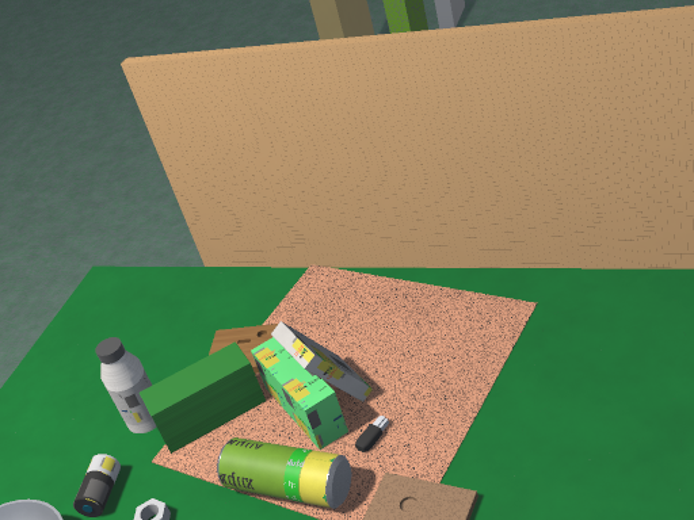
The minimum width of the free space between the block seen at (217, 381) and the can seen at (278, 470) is 7 cm.
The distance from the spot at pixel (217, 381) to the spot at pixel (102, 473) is 16 cm.
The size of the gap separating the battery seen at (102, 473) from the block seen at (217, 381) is 5 cm.
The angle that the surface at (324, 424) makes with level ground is 90 deg.
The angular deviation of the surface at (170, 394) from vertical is 90 deg.
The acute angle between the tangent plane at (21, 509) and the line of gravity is 23 deg.
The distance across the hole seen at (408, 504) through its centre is 2 cm.
